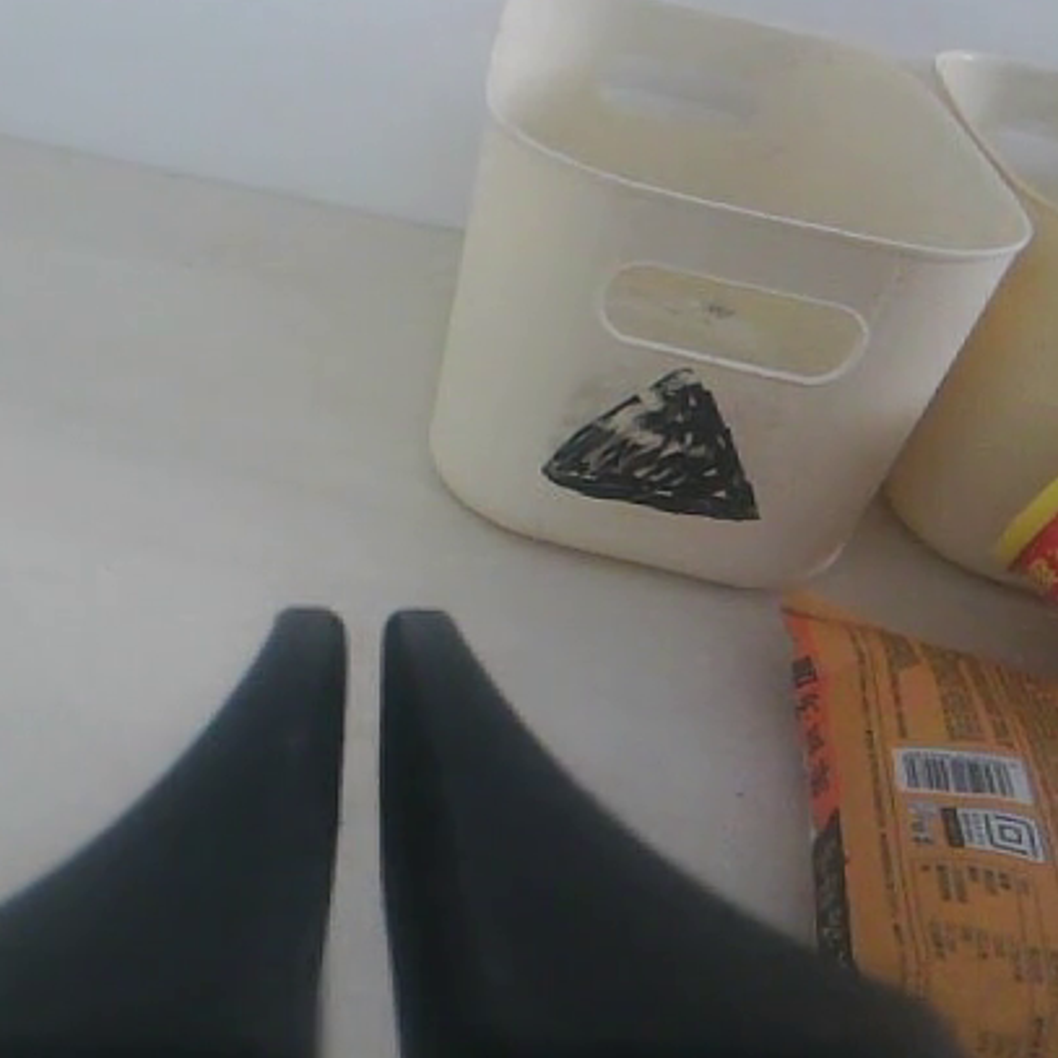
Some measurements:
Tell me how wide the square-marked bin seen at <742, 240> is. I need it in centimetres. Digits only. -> 16.0
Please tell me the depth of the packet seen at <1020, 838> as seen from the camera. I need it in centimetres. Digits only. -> 32.5
